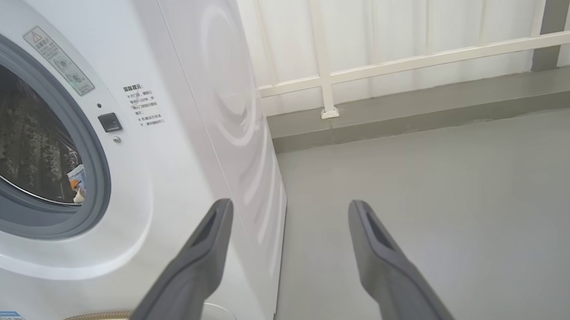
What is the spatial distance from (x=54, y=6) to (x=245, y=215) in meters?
0.35

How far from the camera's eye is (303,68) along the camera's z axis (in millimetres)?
1257

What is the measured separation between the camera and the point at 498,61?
4.095ft

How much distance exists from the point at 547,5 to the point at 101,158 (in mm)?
1485

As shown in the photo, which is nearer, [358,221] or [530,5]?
[358,221]

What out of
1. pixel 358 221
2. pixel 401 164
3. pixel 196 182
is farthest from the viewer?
pixel 401 164

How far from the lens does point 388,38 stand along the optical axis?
1.19 metres

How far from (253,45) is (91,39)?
0.98m

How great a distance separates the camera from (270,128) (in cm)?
128.9

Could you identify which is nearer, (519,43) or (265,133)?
(265,133)

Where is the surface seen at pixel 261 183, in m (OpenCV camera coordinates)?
(-0.053, 0.054, 0.643)

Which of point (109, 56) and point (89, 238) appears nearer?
point (109, 56)

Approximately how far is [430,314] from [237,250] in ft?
1.31

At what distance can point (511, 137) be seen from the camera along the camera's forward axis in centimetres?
98.1

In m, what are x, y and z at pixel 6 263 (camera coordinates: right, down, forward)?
(-0.502, 0.185, 0.489)

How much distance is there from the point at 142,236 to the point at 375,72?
3.569ft

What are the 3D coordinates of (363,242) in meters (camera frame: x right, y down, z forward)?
(0.025, 0.027, 0.092)

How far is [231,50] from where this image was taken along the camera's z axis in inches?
22.61

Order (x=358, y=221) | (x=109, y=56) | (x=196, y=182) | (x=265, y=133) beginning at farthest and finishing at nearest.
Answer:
(x=265, y=133) → (x=196, y=182) → (x=109, y=56) → (x=358, y=221)

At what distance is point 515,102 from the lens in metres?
1.07

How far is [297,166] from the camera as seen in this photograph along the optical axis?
1.13 meters

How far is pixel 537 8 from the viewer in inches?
42.51

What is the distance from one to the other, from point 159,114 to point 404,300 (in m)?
0.32
